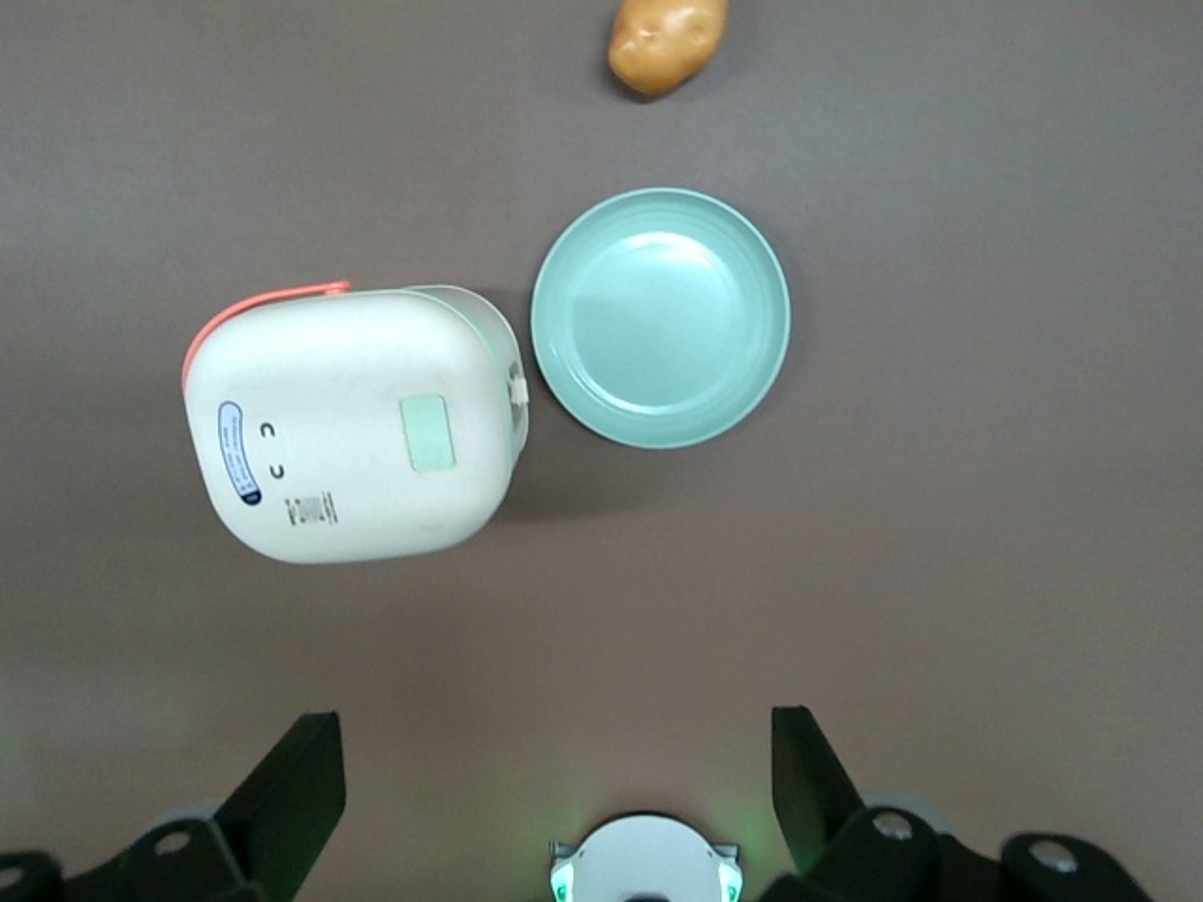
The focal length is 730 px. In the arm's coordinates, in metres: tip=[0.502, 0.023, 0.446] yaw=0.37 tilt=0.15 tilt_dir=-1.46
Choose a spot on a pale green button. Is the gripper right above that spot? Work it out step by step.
Pale green button: at (423, 412)
Where the gripper would land: (620, 369)
Gap right in the picture ≈ -0.108 m
Gap up in the picture ≈ 0.006 m, ignoring height (the point only appears below the landing spot because of the viewpoint)
Picture right, in the arm's axes = (cos(yaw), sin(yaw)) = (cos(0.37), sin(0.37)) = (0.932, 0.362)
Picture up, in the arm's axes = (-sin(yaw), cos(yaw)) = (-0.362, 0.932)
Move = gap right * picture right + gap up * picture up = -0.108 * (0.932, 0.362) + 0.006 * (-0.362, 0.932) = (-0.103, -0.034) m
New position = tip + move = (0.502, 0.023) + (-0.103, -0.034) = (0.399, -0.011) m
Distance to move = sqrt((-0.103)^2 + (-0.034)^2) = 0.108 m
Lined up (within 0.02 m)? 0.108 >= 0.02, so no
